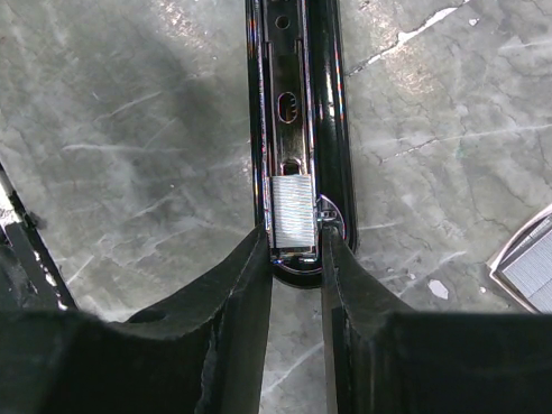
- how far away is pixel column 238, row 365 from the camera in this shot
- The camera is 0.077 m from pixel column 238, row 365.
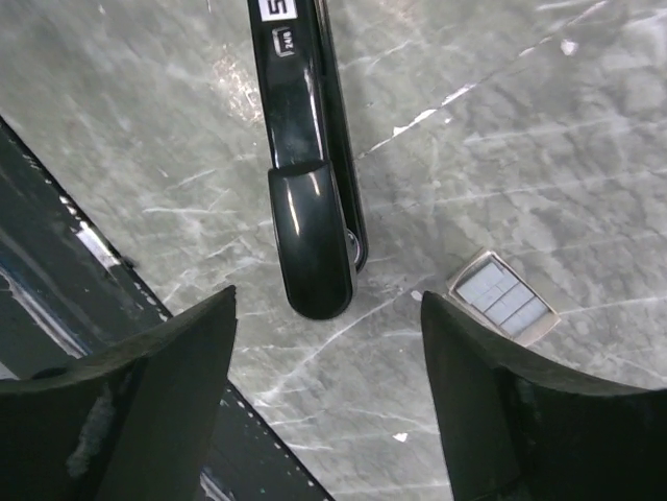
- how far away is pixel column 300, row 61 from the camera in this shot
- The camera is 0.154 m from pixel column 300, row 61.
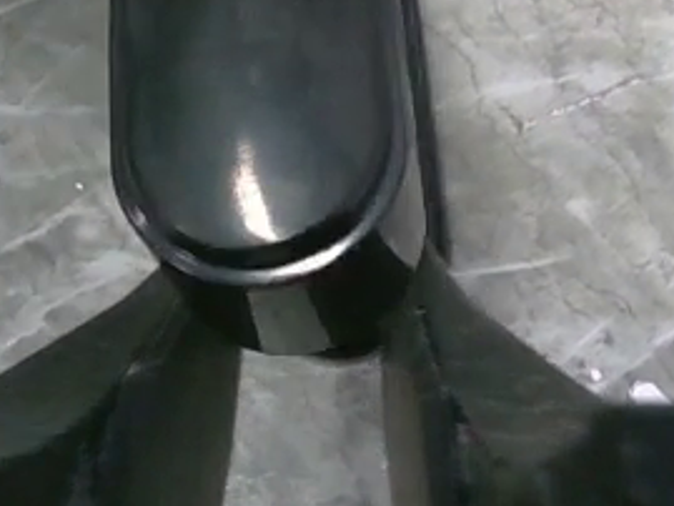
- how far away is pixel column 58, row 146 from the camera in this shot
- The camera is 0.188 m from pixel column 58, row 146.
